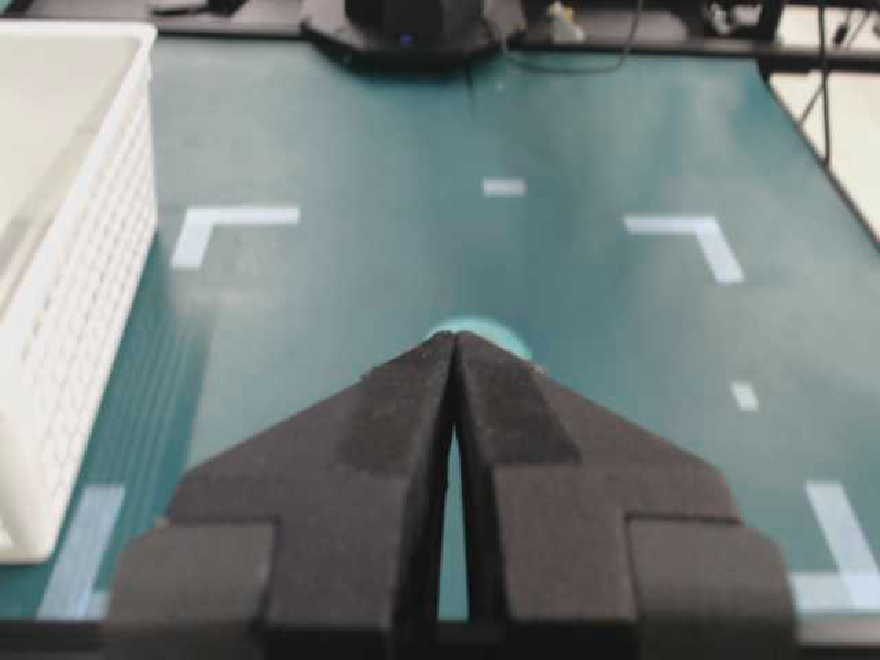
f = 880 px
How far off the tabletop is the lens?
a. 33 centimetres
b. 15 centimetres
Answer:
a
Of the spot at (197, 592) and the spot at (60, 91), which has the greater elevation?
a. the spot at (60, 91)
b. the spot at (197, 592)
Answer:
b
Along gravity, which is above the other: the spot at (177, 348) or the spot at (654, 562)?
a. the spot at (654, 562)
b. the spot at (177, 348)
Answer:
a
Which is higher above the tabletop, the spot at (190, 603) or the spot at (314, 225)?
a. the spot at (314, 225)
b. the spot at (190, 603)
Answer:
b
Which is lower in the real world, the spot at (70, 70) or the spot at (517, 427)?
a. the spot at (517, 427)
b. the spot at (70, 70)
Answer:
b
